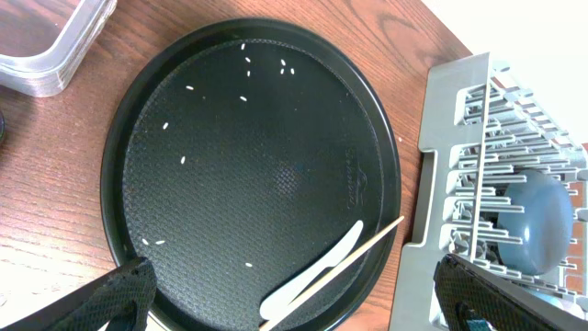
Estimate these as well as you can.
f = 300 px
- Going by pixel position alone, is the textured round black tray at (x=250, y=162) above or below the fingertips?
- above
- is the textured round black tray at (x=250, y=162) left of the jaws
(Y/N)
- Y
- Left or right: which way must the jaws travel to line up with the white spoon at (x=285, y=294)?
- left
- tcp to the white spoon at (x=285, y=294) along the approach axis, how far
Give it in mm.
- 161 millimetres
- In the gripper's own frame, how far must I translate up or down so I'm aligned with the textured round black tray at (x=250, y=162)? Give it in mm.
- down: 65 millimetres
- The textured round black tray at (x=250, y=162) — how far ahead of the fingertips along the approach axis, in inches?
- 8.6 inches
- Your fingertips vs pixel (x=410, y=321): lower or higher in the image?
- higher
